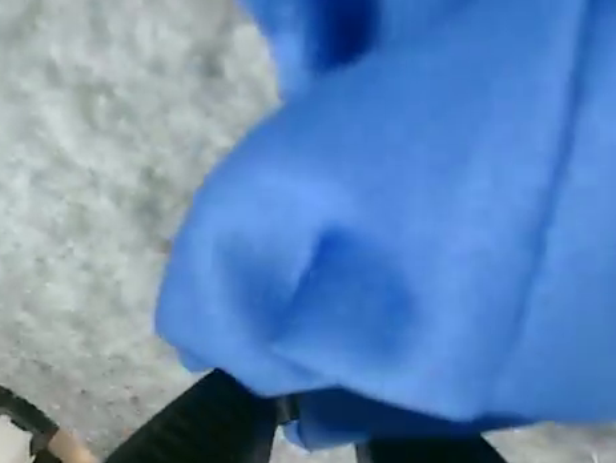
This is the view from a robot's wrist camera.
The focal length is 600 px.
Camera distance of the spot at pixel (120, 218)? [cm] Round it. -> 12
What distance is there between the spot at pixel (68, 414) and the spot at pixel (120, 218)? [cm] Round it. -> 8
distance from camera to the spot at pixel (202, 177)? [cm] Round it. -> 11
If I'm looking through this camera, how far away is the spot at pixel (68, 414)? [cm] Round it. -> 17
Taking depth into account, what's the distance between the spot at pixel (248, 101) and the spot at pixel (95, 246)? [cm] Round it. -> 5
For the spot at pixel (248, 101) and the spot at pixel (95, 246), which is farther from the camera? -> spot at pixel (95, 246)
Give me the range from the camera to the spot at pixel (44, 264). [cm] Round it. -> 13
